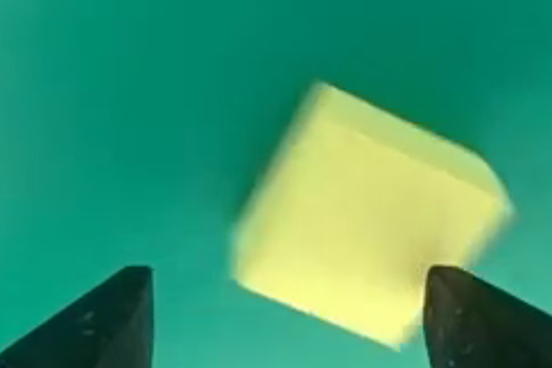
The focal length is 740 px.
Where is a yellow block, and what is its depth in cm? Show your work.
Location: (378, 204)
Edge pixels: (325, 320), (418, 126)
Apparent span = sqrt((418 - 325)**2 + (320 - 126)**2) = 215 px
Physical span ~ 3.3 cm
Depth = focal length * physical span / apparent span = 740 * 3.3 / 215 = 11.4 cm
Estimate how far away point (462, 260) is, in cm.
11.0
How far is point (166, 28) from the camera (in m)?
0.10
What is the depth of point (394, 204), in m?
0.11
